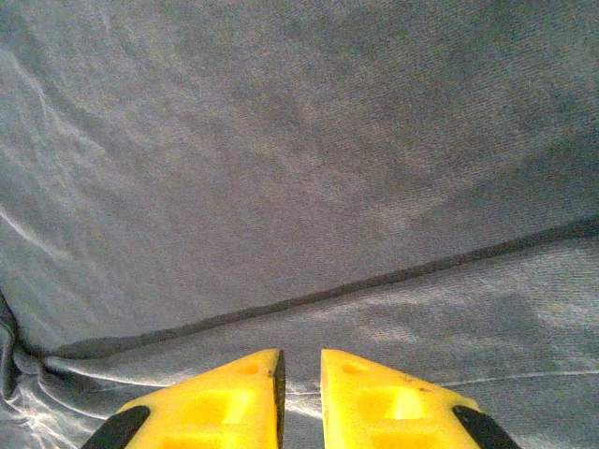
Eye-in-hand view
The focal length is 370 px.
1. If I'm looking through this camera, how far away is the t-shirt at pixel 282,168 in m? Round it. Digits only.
0.15
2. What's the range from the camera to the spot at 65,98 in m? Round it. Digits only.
0.20
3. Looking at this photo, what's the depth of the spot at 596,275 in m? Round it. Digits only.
0.11
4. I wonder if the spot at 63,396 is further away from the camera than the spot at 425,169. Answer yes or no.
yes
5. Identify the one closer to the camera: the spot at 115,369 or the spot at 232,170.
spot at 232,170
